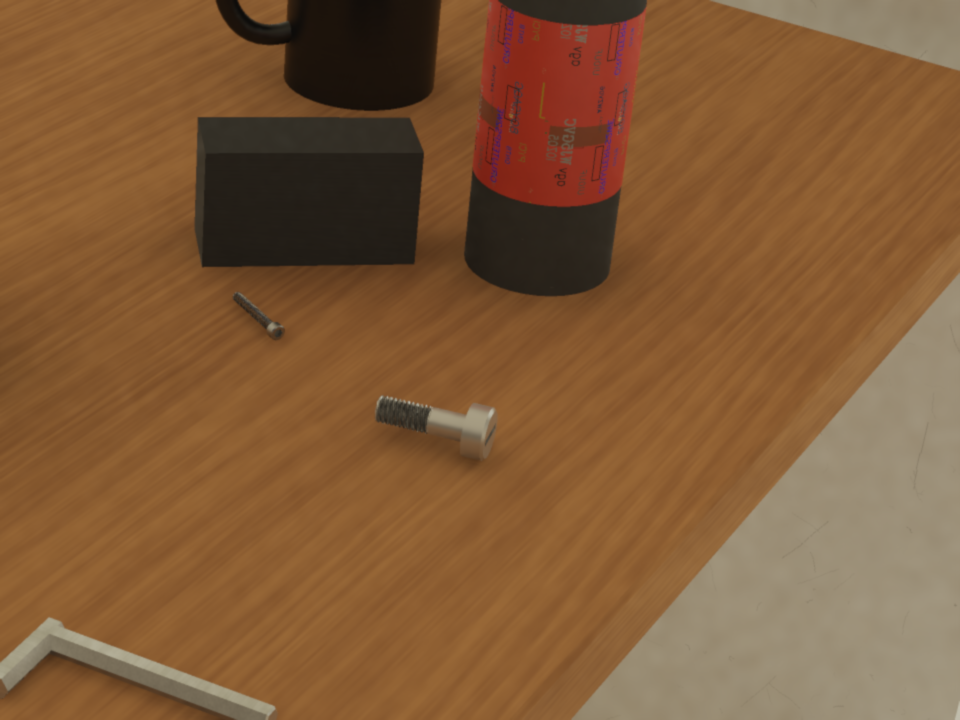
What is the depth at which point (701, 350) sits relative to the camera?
847mm

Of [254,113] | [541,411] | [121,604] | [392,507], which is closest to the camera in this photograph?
[121,604]

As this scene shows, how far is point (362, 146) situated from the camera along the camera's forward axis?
0.86m

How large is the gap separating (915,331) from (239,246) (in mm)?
513

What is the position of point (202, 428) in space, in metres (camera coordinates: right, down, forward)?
(-0.097, 0.024, 0.767)

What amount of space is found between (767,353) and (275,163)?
20.4 cm

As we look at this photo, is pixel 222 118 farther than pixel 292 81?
No

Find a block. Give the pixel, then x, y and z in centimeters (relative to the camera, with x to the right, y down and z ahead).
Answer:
[307, 191], at (-6.7, -6.6, 86.0)

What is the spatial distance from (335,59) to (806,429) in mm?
299

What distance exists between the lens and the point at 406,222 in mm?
876

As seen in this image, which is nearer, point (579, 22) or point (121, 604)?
point (121, 604)

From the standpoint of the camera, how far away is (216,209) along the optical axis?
0.86m

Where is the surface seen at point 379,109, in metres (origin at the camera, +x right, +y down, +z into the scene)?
(-0.046, -0.115, 1.012)

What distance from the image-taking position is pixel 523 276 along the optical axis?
87.0cm

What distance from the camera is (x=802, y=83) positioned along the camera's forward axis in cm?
108.7

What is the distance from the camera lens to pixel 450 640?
26.65 inches

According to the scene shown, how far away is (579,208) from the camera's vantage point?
85.6cm

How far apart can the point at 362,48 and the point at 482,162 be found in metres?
0.16
